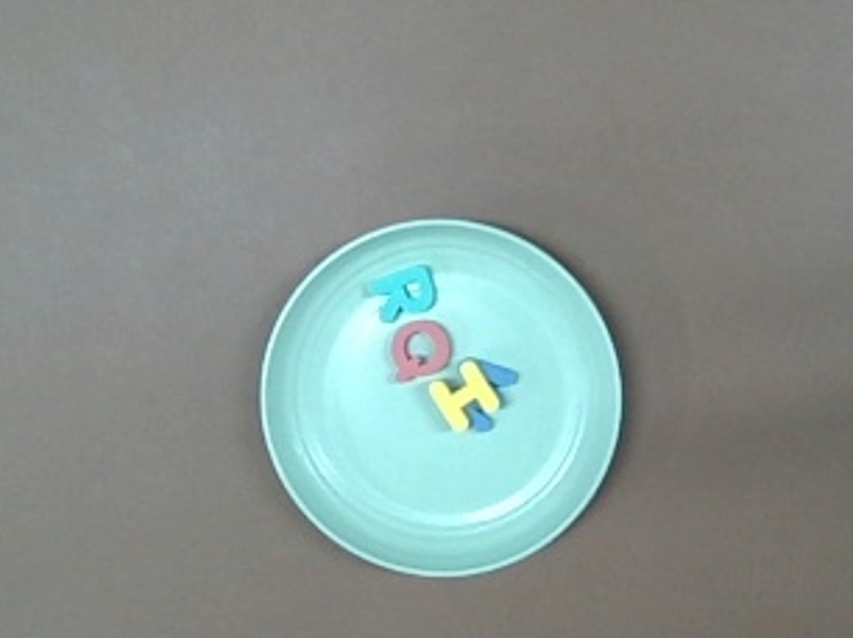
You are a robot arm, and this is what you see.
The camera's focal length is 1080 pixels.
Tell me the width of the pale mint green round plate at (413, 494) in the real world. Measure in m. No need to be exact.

0.20 metres

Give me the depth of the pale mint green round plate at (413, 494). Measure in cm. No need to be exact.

62 centimetres

